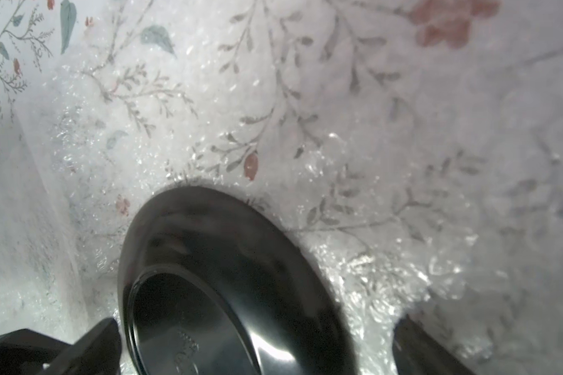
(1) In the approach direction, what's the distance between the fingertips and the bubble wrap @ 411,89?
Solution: 0.026 meters
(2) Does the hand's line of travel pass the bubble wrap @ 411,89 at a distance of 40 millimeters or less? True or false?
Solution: false
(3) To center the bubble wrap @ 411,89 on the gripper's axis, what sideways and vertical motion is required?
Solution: right by 0.046 meters, up by 0.073 meters
